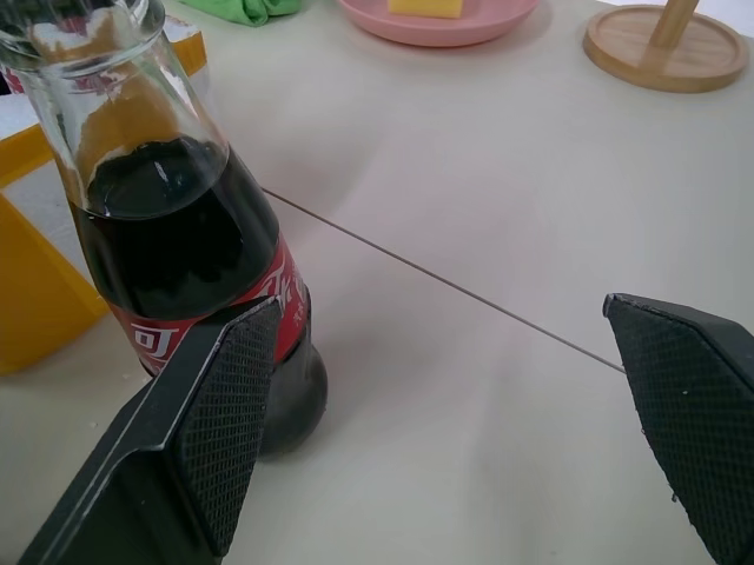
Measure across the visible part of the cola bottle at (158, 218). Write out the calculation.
Real size ≈ 4.4 cm
Opposite edges: (84, 251), (253, 178)
Size in the image = sqrt((253 - 84)^2 + (251 - 178)^2) = 184 px
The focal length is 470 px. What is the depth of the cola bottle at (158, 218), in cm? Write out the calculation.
Depth = focal length * real size / size in the image = 470 * 4.4 / 184 = 11.2 cm
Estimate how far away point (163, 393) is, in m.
0.063
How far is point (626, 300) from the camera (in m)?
0.093
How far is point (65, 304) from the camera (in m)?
0.206
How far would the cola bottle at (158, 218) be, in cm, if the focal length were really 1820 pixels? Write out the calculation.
Depth = focal length * real size / size in the image = 1820 * 4.4 / 184 = 43.5 cm
